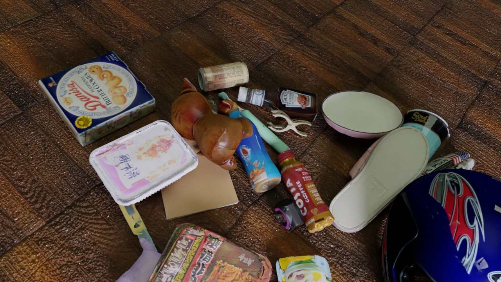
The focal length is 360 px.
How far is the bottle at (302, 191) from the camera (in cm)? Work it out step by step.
Edges: (284, 152), (323, 229)
Actual size ≈ 18.0 cm
Size in pixels = √((323 - 284)² + (229 - 152)²) = 86 px
Distance from the camera = focal length · actual size / size in pixels = 360 · 18.0 / 86 = 75.3 cm
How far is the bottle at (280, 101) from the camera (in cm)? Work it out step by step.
Edges: (238, 93), (318, 108)
Actual size ≈ 19.9 cm
Size in pixels = √((318 - 238)² + (108 - 93)²) = 81 px
Distance from the camera = focal length · actual size / size in pixels = 360 · 19.9 / 81 = 88.4 cm
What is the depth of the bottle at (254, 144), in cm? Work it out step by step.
Edges: (232, 106), (273, 187)
Actual size ≈ 19.9 cm
Size in pixels = √((273 - 232)² + (187 - 106)²) = 91 px
Distance from the camera = focal length · actual size / size in pixels = 360 · 19.9 / 91 = 78.7 cm
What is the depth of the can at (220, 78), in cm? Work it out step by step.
Edges: (198, 80), (248, 72)
Actual size ≈ 12.6 cm
Size in pixels = √((248 - 198)² + (80 - 72)²) = 51 px
Distance from the camera = focal length · actual size / size in pixels = 360 · 12.6 / 51 = 88.9 cm
